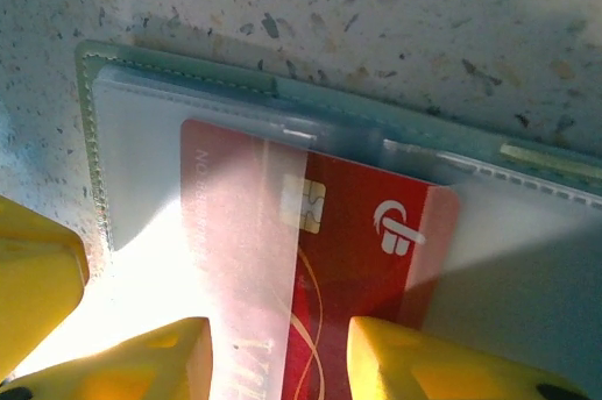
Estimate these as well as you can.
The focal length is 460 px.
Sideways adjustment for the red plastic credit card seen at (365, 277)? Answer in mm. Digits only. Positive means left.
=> -16
